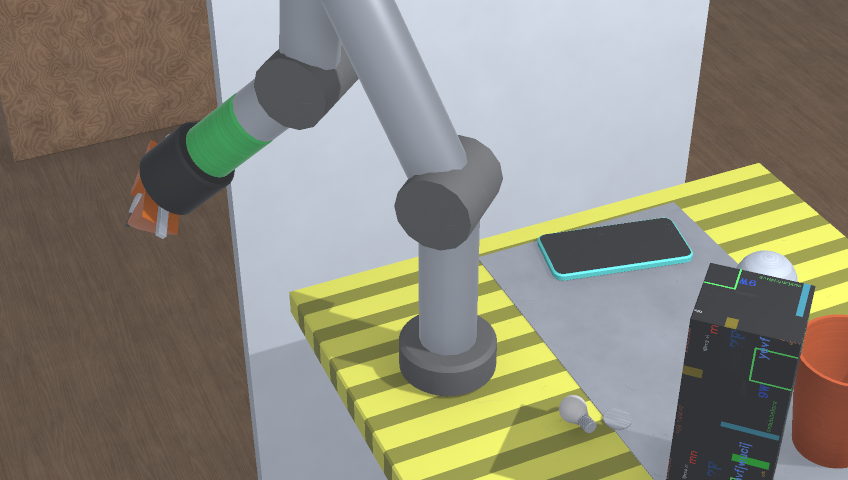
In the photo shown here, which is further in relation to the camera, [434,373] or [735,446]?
[434,373]

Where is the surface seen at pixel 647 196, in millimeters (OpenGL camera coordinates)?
(235, 46, -1436)

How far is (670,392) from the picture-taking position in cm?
119.5

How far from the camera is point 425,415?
1174 mm

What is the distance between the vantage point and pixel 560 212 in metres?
1.605

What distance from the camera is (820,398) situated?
1075 mm

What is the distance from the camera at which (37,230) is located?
8.432 ft

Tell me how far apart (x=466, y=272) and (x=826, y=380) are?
0.299m

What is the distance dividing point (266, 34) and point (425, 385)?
377mm

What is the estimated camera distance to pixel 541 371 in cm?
121.9

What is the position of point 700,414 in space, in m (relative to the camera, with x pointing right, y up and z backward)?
(0.208, -0.131, -1.025)

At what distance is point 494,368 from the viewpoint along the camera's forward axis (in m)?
1.209

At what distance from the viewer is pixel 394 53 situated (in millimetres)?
1036

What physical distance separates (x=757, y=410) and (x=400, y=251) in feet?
1.991

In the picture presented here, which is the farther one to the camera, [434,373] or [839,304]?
[839,304]

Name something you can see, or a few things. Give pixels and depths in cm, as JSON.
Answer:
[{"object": "box", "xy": [738, 375], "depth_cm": 99.1}, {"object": "coin", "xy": [617, 418], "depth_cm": 116.6}]

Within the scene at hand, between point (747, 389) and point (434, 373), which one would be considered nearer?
point (747, 389)

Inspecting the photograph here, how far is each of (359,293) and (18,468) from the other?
997mm
